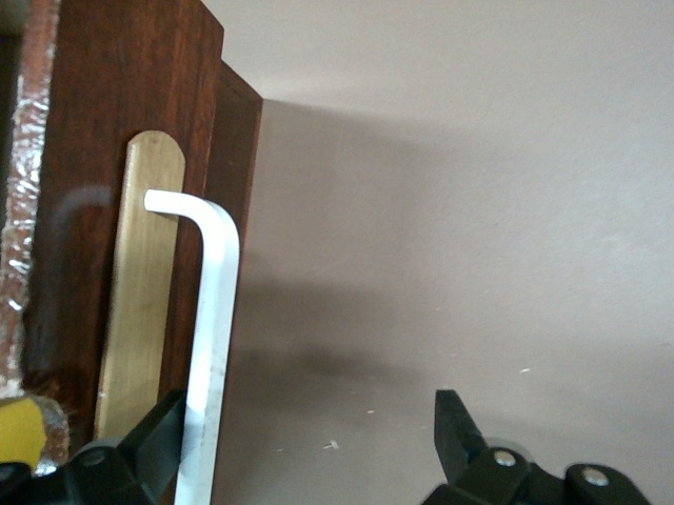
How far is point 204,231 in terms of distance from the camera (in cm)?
13.7

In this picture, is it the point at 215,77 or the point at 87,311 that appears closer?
the point at 87,311

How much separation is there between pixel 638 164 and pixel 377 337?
18.6 cm

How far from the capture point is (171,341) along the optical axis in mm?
163

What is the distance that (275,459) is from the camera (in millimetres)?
288

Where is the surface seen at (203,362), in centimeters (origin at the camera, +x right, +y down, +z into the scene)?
(-4.5, 3.5, 13.5)

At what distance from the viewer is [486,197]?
255 millimetres

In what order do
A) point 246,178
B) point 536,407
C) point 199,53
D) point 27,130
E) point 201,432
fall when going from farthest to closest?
point 246,178 > point 536,407 > point 199,53 > point 201,432 > point 27,130

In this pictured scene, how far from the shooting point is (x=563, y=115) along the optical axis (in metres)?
0.244

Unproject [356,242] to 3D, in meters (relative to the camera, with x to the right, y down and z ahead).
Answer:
(0.011, -0.010, 0.275)

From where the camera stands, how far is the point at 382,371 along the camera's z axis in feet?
0.884

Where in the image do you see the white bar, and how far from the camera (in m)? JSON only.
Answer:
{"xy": [216, 347], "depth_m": 0.135}

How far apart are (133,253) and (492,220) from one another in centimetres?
20.2

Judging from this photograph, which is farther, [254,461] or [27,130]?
[254,461]

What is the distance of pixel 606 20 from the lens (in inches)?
9.42

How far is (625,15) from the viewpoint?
23.7cm

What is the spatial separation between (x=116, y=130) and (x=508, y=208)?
0.213 m

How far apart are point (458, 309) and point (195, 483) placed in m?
0.179
